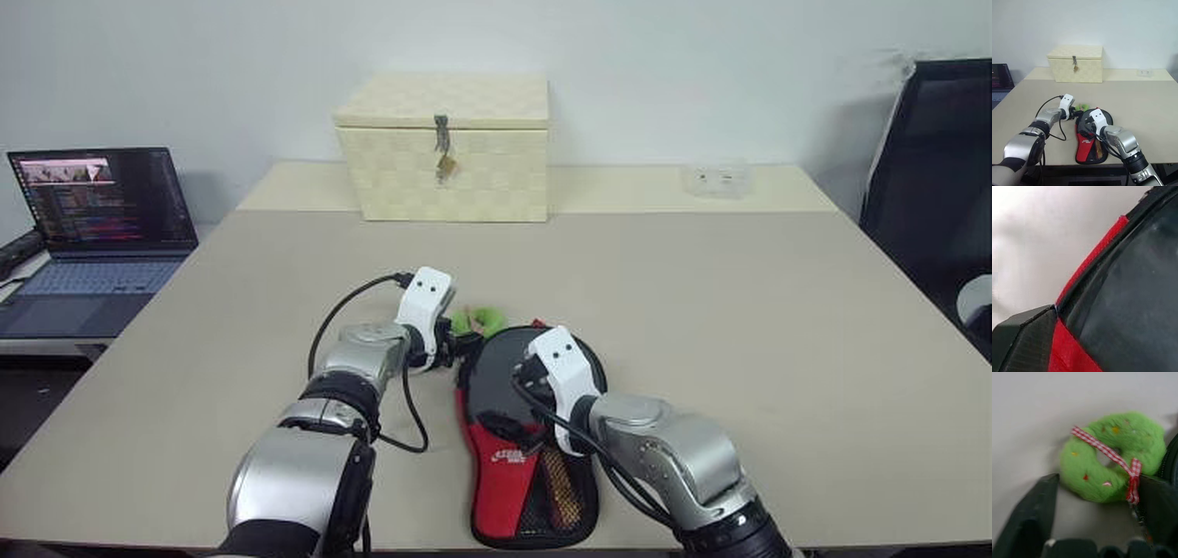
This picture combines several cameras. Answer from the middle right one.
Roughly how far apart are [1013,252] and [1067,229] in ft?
0.093

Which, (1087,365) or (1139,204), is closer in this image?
(1087,365)

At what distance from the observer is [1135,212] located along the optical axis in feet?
0.441

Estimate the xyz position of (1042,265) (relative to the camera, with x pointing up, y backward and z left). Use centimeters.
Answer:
(0.6, -16.1, 1.9)

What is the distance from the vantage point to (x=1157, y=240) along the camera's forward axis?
12.6 centimetres

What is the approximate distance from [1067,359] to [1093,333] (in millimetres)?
14

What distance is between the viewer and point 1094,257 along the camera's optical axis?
0.128 m

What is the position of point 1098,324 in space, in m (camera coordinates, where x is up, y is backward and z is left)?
(-0.015, -0.114, -0.005)

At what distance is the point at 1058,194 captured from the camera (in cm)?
18.0

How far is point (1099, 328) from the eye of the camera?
113mm

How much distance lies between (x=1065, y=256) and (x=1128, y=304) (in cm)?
5.4

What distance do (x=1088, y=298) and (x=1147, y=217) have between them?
0.134 feet

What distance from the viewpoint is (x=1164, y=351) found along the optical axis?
0.103 meters

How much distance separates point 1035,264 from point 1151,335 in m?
0.075

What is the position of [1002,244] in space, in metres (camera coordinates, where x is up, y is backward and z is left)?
(0.017, -0.175, 0.040)

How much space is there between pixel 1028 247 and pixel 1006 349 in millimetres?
102

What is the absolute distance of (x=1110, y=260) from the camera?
0.126 metres

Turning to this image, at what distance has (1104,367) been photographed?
10.6 cm

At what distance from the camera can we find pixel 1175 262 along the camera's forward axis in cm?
11.9
